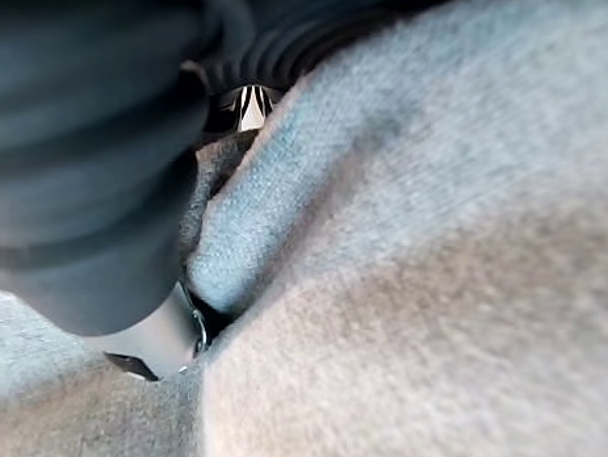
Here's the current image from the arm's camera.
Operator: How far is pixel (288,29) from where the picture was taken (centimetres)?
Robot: Somewhere near 6.7 cm.
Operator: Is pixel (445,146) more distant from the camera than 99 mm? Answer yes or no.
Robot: No
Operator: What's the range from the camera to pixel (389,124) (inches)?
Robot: Looks like 3.1 in.
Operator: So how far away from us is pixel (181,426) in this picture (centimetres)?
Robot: Its depth is about 8.5 cm.
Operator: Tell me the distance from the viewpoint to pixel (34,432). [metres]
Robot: Somewhere near 0.086 m.
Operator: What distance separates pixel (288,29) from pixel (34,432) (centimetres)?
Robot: 10.4 cm
